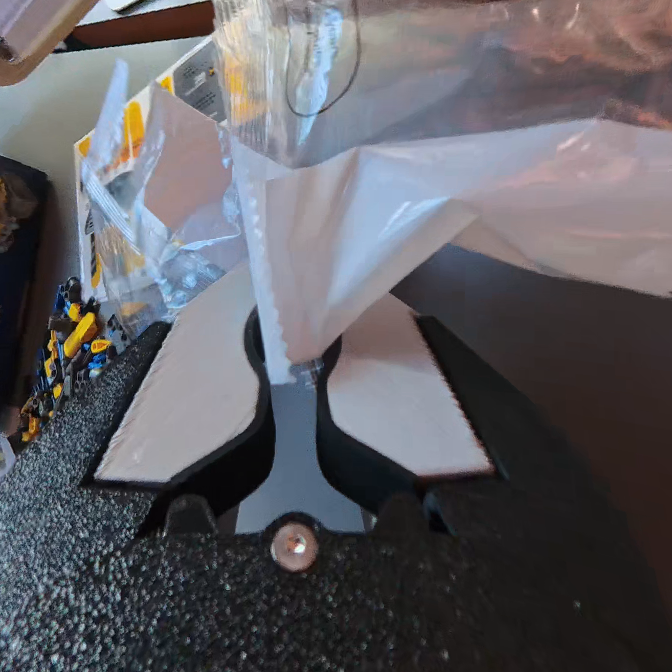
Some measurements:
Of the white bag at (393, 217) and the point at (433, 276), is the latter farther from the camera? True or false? true
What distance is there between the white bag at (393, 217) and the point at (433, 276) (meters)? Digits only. 0.081
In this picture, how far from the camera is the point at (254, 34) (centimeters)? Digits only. 16.5
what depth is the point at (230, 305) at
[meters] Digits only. 0.099
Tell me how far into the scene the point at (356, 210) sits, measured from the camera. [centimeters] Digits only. 7.9
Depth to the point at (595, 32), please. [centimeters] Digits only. 12.3
